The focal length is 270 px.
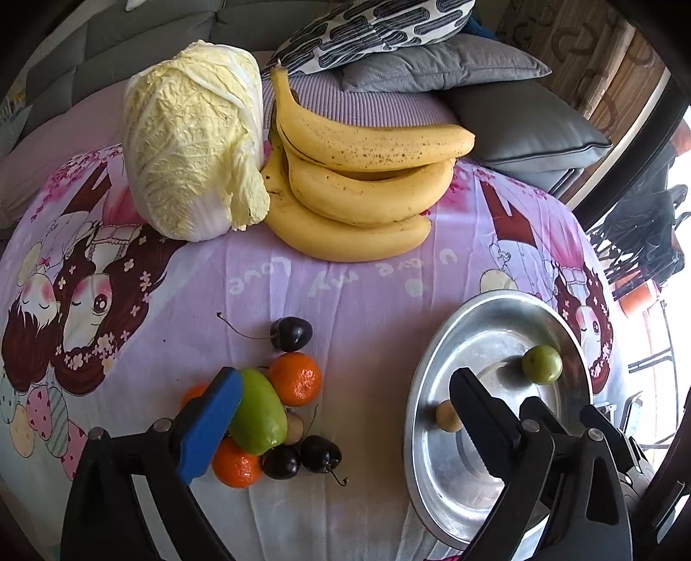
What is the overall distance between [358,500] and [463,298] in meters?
0.197

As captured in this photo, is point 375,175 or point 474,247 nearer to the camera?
point 375,175

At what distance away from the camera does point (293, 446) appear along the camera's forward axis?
15.6 cm

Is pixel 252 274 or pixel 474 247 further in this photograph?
pixel 474 247

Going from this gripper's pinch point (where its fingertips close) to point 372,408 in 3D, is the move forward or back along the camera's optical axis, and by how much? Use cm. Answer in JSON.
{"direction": "forward", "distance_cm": 5.3}

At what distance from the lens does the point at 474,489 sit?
0.535 ft

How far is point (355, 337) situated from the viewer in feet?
0.674

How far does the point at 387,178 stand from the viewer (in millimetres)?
211

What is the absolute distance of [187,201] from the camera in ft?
0.478

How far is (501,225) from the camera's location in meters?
0.295

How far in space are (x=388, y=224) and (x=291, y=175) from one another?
0.291ft

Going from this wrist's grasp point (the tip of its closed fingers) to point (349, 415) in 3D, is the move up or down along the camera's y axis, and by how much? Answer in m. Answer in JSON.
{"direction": "down", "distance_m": 0.052}

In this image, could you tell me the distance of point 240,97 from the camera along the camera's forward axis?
108 mm

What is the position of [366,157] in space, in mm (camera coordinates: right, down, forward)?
(16, -103, 176)

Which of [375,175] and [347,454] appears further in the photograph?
[375,175]

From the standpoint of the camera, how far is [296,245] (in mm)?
216

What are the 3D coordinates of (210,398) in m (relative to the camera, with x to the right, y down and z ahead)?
(-0.048, 0.037, 0.082)

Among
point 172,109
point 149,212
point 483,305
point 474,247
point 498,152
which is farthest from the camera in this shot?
point 498,152

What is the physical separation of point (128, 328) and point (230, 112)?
191mm

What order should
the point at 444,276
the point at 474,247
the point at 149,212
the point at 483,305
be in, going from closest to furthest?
the point at 149,212 → the point at 483,305 → the point at 444,276 → the point at 474,247

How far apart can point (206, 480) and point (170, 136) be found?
0.224 metres

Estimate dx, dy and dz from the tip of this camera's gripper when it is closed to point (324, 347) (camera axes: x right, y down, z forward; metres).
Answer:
(-0.015, 0.004, 0.069)

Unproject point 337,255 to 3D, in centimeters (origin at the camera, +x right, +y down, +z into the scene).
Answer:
(-0.6, -3.5, 22.3)

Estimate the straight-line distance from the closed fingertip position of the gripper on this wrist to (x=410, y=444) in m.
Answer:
0.076

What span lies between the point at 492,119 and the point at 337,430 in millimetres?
521

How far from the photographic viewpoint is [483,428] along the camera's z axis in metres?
0.077

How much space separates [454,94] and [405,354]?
542 mm
